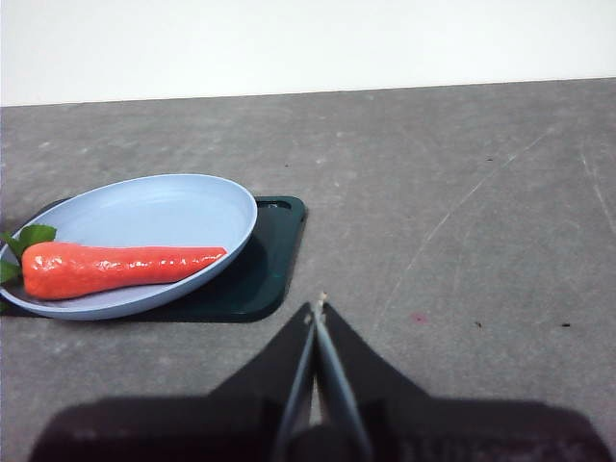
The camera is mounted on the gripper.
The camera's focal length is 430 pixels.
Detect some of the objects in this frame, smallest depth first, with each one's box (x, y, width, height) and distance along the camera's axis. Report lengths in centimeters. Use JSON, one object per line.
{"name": "orange toy carrot", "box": [21, 242, 205, 57], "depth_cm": 29.5}
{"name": "dark green tray", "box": [2, 196, 304, 126], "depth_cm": 32.5}
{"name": "light blue oval plate", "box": [0, 174, 257, 147], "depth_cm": 40.8}

